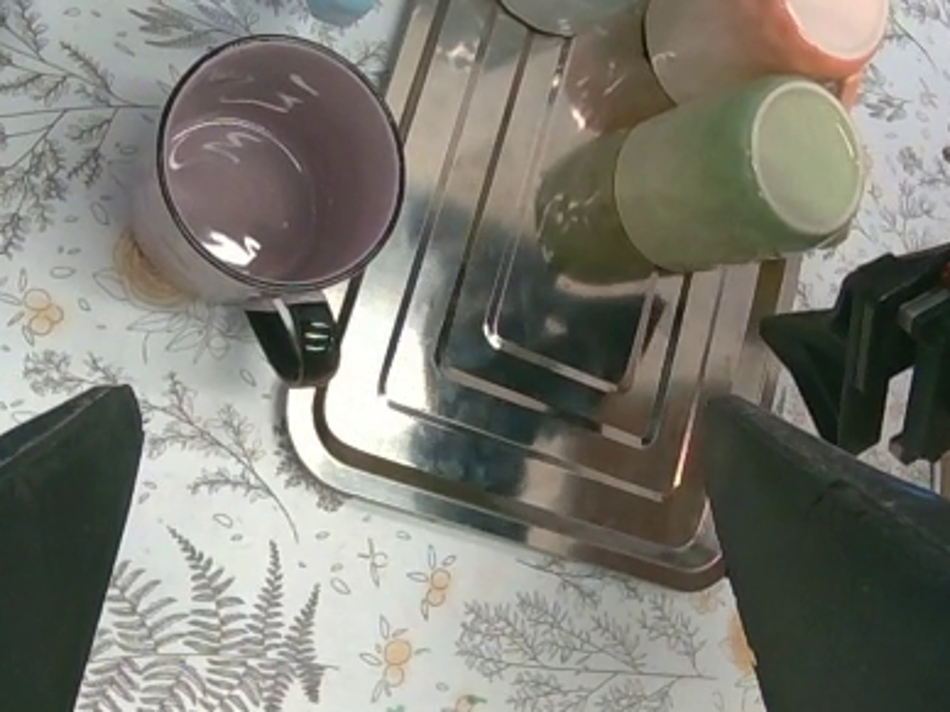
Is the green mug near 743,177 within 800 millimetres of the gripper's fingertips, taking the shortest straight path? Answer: Yes.
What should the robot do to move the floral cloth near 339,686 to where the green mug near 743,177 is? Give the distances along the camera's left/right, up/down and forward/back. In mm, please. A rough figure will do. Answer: Right: 176 millimetres, up: 219 millimetres, forward: 10 millimetres.
